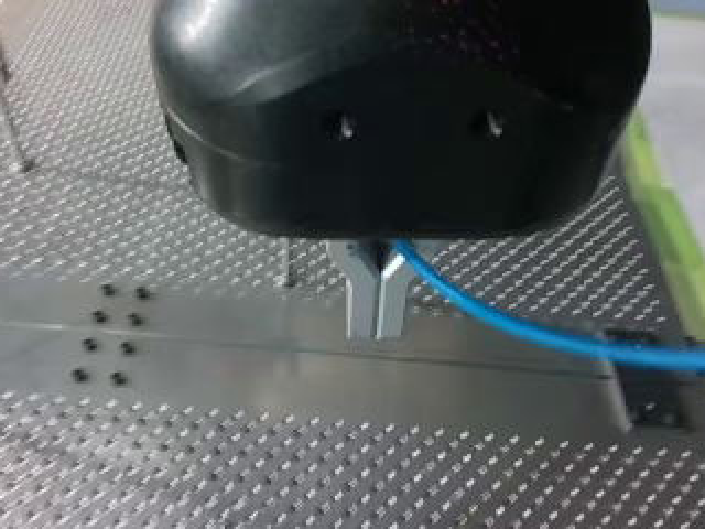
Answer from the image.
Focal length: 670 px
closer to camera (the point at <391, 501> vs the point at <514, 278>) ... point at <391, 501>
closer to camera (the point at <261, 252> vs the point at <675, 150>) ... point at <261, 252>
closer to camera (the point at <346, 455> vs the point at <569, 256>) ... point at <346, 455>
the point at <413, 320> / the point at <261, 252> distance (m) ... 0.16
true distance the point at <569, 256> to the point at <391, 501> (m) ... 0.32
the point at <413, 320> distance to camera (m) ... 0.61
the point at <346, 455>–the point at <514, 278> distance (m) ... 0.25
